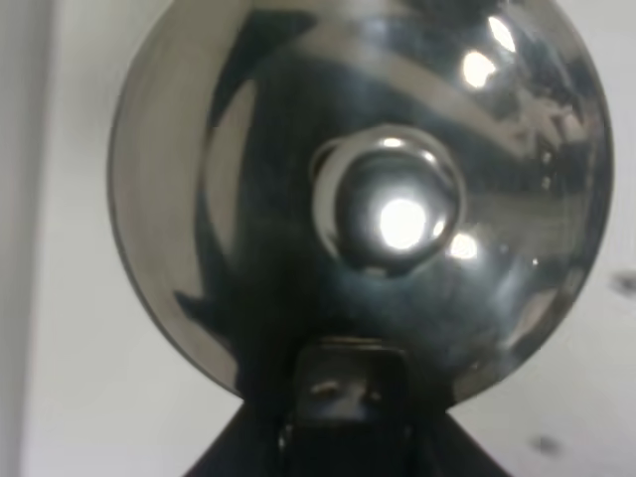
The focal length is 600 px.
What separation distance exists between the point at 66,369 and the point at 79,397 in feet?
0.06

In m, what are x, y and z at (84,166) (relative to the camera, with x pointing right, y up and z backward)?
(-0.125, 0.038, -0.328)

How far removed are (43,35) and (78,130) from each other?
0.05m

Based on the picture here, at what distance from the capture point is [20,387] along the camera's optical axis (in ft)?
1.22

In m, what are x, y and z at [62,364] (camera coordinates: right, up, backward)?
(-0.154, -0.077, -0.368)

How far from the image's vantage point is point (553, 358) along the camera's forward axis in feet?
0.83

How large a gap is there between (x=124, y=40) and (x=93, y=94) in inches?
1.37

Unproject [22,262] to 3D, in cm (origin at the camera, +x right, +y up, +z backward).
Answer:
(-17.7, -1.6, -36.6)

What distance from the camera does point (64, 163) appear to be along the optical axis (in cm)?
33.4

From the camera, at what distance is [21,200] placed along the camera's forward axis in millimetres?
358

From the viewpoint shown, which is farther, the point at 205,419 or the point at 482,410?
the point at 205,419

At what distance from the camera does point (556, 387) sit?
0.833 ft

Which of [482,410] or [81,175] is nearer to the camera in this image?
[482,410]

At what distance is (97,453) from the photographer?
374mm

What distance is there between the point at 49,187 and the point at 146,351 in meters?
0.11

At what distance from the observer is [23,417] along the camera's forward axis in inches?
14.85

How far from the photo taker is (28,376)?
37.1 centimetres

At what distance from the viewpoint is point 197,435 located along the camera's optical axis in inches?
13.27

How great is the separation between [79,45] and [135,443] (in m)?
0.22

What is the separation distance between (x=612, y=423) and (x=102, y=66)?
28.7cm
